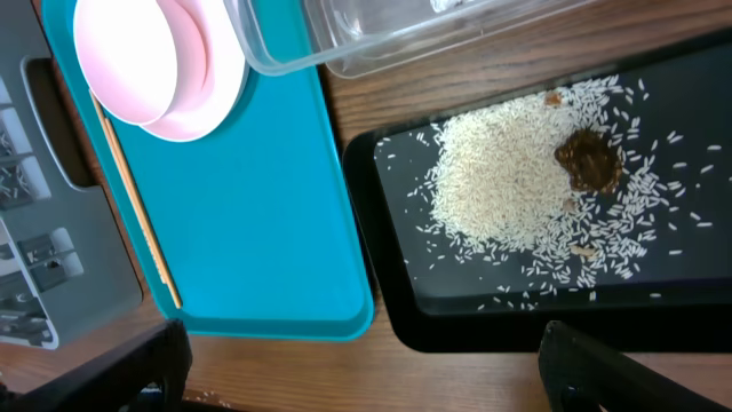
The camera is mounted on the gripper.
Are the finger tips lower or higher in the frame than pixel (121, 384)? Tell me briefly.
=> In the frame, the finger tips appear higher than pixel (121, 384).
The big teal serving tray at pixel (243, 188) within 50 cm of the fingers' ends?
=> Yes.
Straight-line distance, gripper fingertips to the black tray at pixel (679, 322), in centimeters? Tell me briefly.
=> Estimated at 27.5 cm.
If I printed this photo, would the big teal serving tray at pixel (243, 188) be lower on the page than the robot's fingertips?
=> No.
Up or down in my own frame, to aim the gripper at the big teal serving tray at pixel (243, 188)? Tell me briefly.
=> Shift down.
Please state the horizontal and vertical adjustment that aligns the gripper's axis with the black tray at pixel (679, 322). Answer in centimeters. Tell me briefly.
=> Shift 21.8 cm right and 10.8 cm down.
